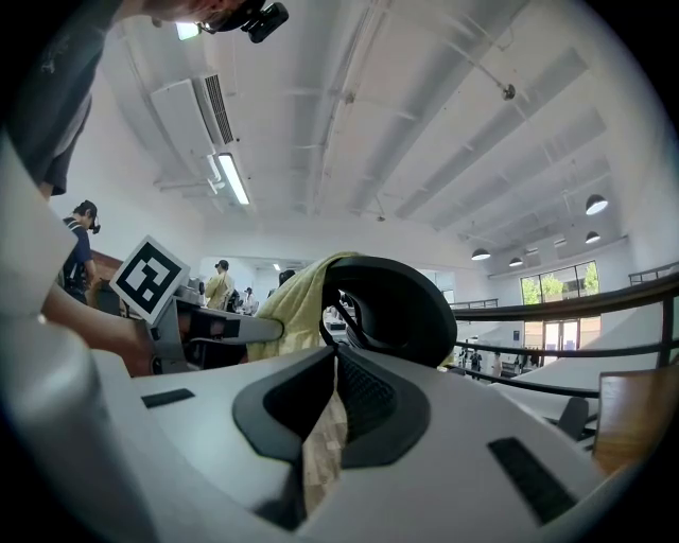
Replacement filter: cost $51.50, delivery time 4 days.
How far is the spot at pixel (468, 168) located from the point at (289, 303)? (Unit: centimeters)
382

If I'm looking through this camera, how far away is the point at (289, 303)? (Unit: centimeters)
18

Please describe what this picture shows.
A fisheye view from a gripper shows a yellow cloth beside a curved black object in a large white room, with several people, a black-and-white square marker and dark railings in view.

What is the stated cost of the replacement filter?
It is $51.50.

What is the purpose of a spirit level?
A spirit level is used to check whether a surface is perfectly horizontal or vertical.

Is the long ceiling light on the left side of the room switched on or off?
The long ceiling light is switched on.

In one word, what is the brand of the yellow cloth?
Unknown

